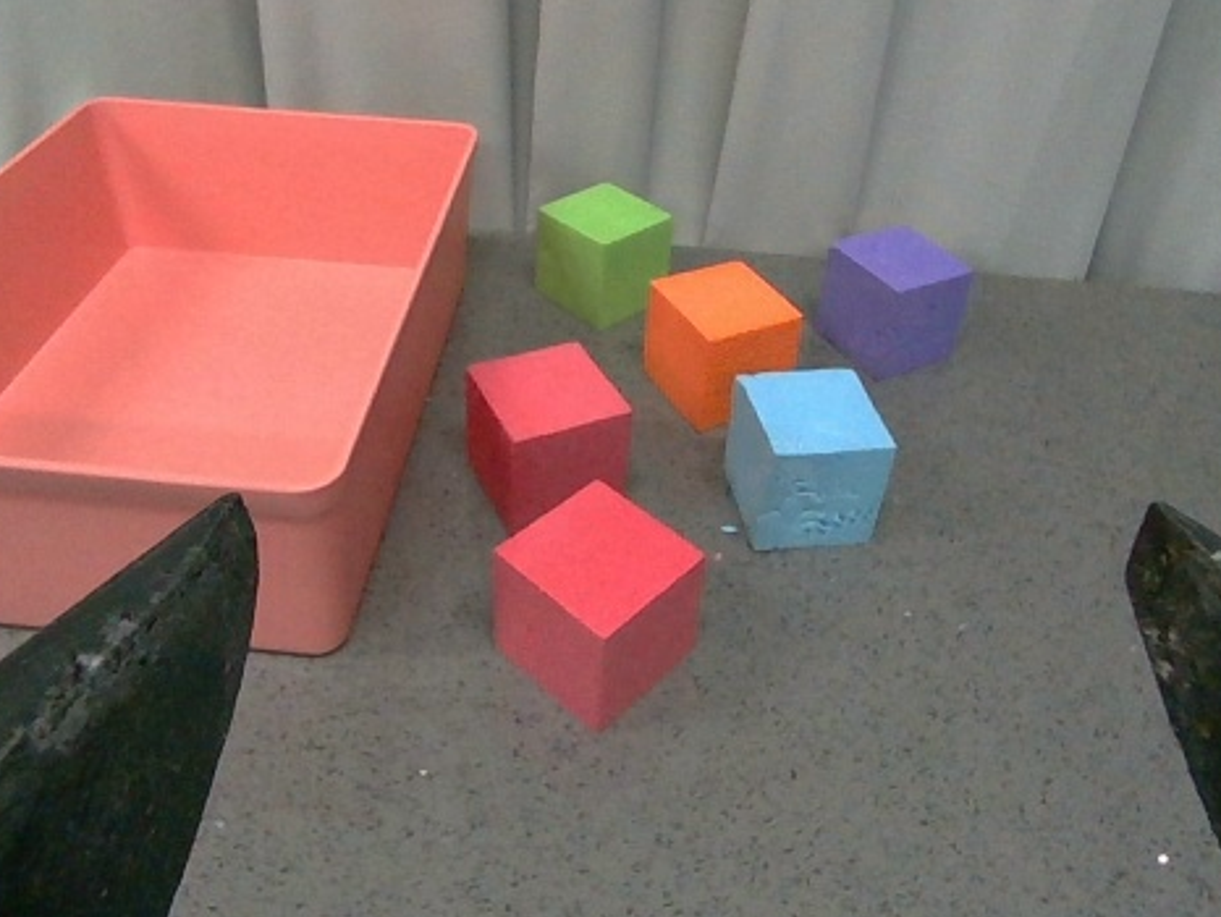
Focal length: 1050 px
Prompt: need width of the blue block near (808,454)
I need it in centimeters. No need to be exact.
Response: approx. 8 centimeters

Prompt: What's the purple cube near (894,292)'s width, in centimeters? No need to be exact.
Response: approx. 8 centimeters

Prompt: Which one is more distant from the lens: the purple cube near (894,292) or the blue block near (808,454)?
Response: the purple cube

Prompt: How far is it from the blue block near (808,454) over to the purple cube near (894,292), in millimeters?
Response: approx. 160 millimeters

